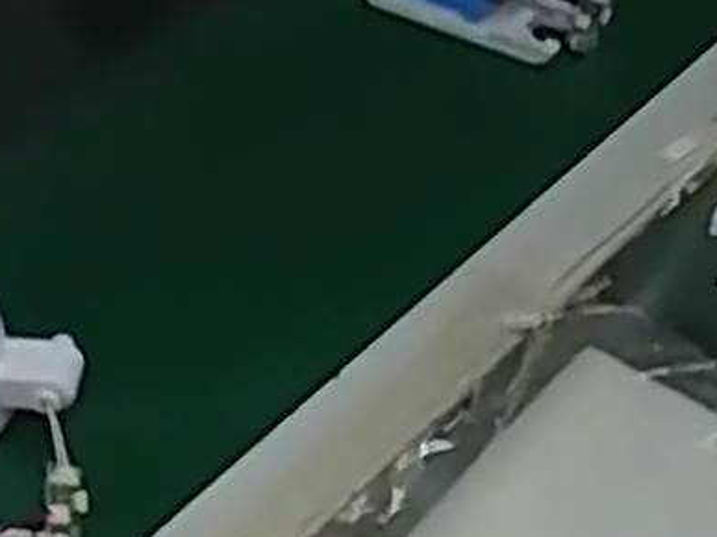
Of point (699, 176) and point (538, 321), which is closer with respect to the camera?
point (538, 321)

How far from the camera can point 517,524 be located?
0.46 metres

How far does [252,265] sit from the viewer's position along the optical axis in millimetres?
690

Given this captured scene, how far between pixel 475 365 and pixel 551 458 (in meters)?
0.04

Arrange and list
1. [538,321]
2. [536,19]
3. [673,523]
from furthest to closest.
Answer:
1. [536,19]
2. [538,321]
3. [673,523]

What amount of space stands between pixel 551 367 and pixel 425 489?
0.249 feet

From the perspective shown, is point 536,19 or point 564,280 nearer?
point 564,280

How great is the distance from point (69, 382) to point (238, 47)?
0.851ft

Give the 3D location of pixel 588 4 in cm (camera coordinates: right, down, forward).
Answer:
(10.6, -12.3, 63.3)

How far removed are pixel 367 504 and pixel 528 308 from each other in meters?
0.10

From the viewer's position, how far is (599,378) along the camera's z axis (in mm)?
503

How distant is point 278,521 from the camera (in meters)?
0.46

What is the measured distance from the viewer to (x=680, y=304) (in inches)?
21.07

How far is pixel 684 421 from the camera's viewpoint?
19.27 inches

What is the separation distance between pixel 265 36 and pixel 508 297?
21.9 cm

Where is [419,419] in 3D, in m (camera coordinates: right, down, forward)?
(0.022, 0.054, 0.482)

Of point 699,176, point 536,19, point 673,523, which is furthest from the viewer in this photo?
point 536,19

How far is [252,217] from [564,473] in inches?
10.52

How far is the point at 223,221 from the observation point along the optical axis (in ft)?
2.29

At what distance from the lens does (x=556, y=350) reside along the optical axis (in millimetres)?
511

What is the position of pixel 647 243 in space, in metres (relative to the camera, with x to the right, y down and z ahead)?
(0.115, -0.010, 0.546)

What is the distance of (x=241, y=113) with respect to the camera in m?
0.68

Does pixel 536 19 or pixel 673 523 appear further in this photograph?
pixel 536 19
